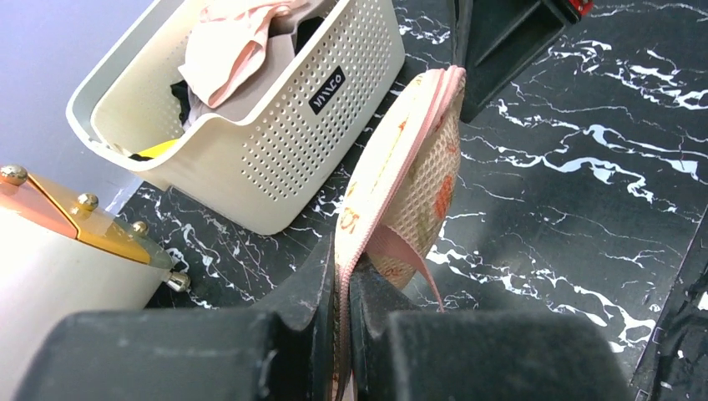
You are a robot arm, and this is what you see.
Question: What is the true 3D distance from point (650, 116) to point (95, 343)?
A. 31.6 cm
B. 97.4 cm
C. 46.0 cm
D. 66.9 cm
Answer: C.

Question: Could you estimate how much farther point (469, 117) is from the camera than point (95, 343)?
A. 69.6 cm
B. 20.9 cm
C. 127.1 cm
D. 38.1 cm
Answer: B.

Question: Checking: how far is point (139, 144) from point (469, 117)?
A. 42.6 cm
B. 90.9 cm
Answer: A.

Question: Calculate the distance from point (213, 243) to point (219, 240).
Answer: 1.0 cm

Question: I need to know: is point (650, 116) nearer the camera than point (213, 243) is?
A. Yes
B. No
Answer: A.

